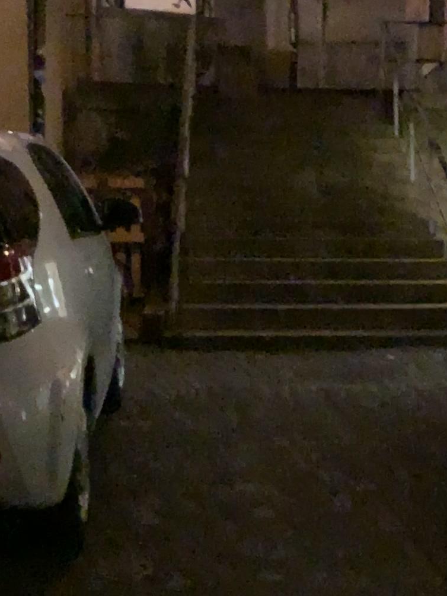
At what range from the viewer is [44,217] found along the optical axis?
3319 mm

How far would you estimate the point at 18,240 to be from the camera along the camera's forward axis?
124 inches

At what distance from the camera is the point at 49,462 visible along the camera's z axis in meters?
2.93

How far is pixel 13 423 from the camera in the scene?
2.84 m

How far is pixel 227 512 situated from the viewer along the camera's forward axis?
3.62 metres

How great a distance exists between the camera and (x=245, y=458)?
14.1 feet

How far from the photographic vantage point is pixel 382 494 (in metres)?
3.77

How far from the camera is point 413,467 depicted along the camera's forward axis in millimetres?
4095

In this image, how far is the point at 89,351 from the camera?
475 cm
